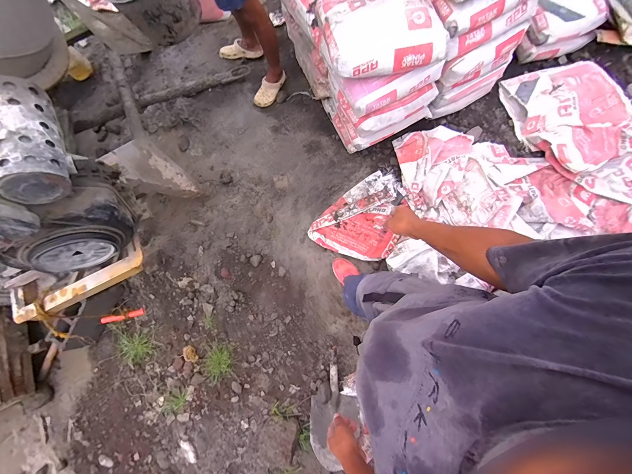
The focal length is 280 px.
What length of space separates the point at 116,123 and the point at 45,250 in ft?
3.727

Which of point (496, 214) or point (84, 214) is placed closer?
point (84, 214)

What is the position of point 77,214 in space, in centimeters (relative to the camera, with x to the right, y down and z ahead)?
(-56.1, -5.4, 66.7)

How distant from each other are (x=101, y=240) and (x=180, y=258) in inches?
24.52

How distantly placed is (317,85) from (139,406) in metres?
1.696

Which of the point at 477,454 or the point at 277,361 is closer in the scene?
the point at 477,454

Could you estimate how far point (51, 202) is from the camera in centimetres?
61.8

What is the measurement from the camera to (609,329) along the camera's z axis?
170 millimetres

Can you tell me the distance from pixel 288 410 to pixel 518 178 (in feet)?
4.604

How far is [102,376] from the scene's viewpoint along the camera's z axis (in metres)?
1.300

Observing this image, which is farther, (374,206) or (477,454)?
(374,206)

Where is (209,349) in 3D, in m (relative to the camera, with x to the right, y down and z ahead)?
(-0.489, 0.516, 1.298)

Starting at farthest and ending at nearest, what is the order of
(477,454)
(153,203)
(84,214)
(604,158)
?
(153,203)
(604,158)
(84,214)
(477,454)

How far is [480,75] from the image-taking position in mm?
1188

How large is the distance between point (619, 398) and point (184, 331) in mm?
1464

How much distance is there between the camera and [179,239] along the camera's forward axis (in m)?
1.392

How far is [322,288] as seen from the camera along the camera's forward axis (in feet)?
4.378

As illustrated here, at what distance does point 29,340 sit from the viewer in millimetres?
1280

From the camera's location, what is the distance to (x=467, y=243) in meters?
0.479

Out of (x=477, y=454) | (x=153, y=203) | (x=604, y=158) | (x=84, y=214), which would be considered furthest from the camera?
(x=153, y=203)

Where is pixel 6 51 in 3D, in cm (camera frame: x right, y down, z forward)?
(-90.1, -54.2, 82.6)

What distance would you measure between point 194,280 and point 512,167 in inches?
60.64

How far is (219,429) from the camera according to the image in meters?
1.205
